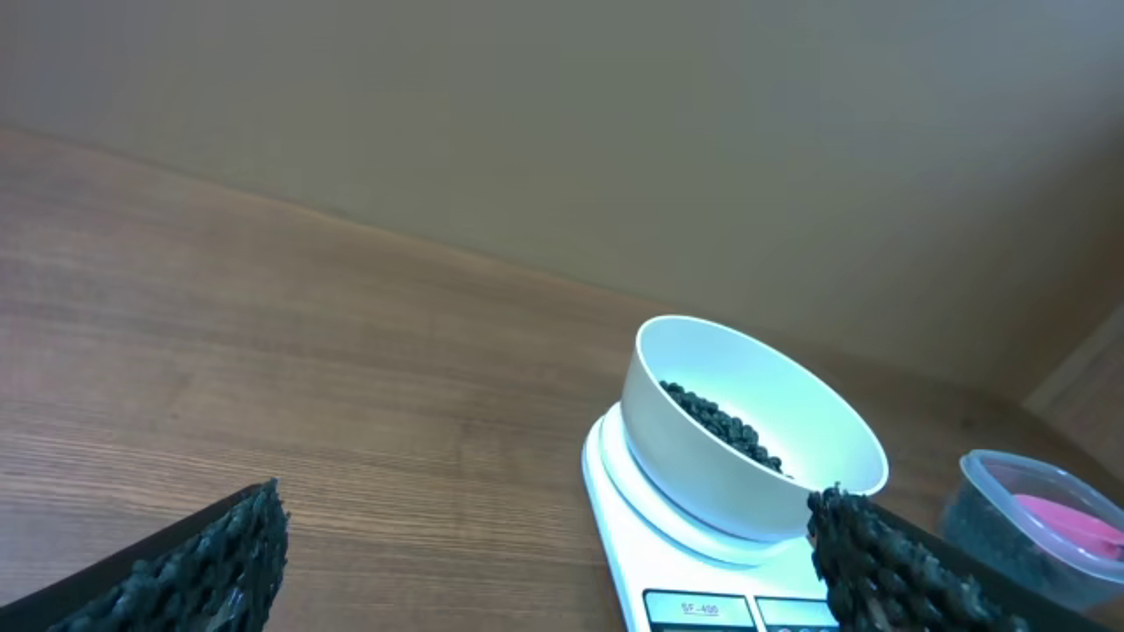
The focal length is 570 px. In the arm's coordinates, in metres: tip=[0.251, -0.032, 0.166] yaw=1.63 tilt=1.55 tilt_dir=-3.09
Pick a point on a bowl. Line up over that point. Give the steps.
Bowl: pixel (738, 483)
Where the gripper would land: below the picture
Error right in the picture: about 0.130 m
Error up in the picture: about 0.149 m
Picture right, in the arm's axes = (cos(yaw), sin(yaw)) = (cos(1.63), sin(1.63)) = (-0.059, 0.998)
Picture up, in the arm's axes = (-sin(yaw), cos(yaw)) = (-0.998, -0.059)
Move = error right * picture right + error up * picture up = 0.130 * (-0.059, 0.998) + 0.149 * (-0.998, -0.059) = (-0.156, 0.121) m
Target = tip + move = (0.251, -0.032) + (-0.156, 0.121) = (0.095, 0.089) m
Length of the move = sqrt((-0.156)^2 + 0.121^2) = 0.197 m
Already lined up (within 0.02 m)? 0.197 >= 0.02, so no
